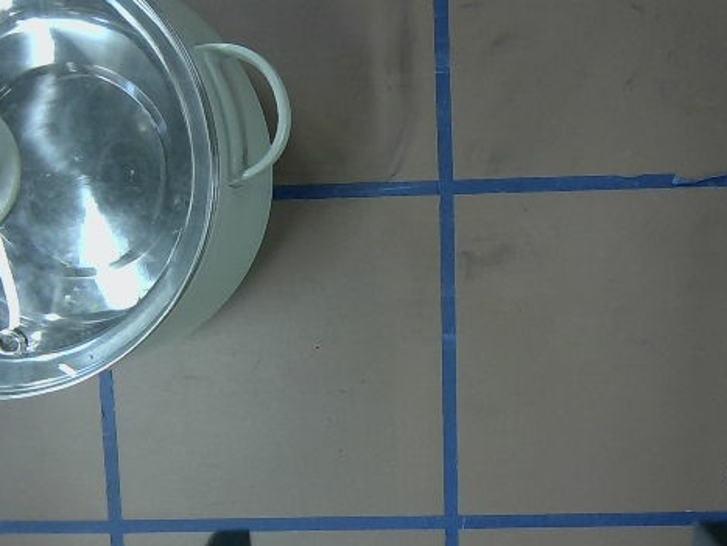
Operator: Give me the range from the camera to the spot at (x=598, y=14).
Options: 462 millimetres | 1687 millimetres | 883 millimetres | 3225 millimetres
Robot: 462 millimetres
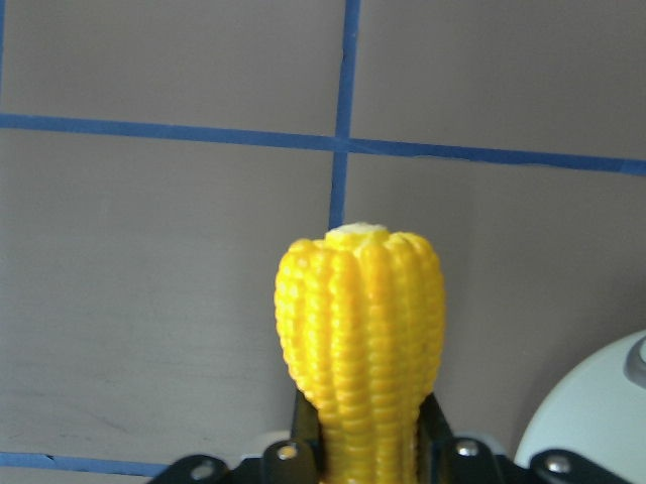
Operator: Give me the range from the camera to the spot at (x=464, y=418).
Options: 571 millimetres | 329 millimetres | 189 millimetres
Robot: 329 millimetres
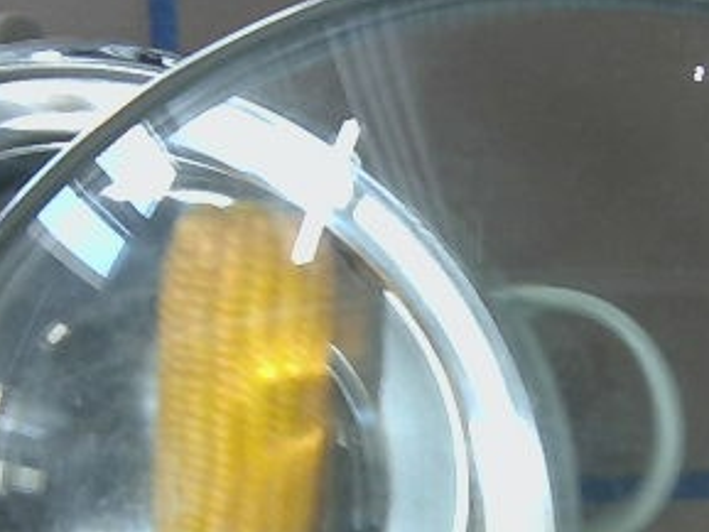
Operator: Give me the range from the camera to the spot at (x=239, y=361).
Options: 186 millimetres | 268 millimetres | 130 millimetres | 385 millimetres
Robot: 268 millimetres
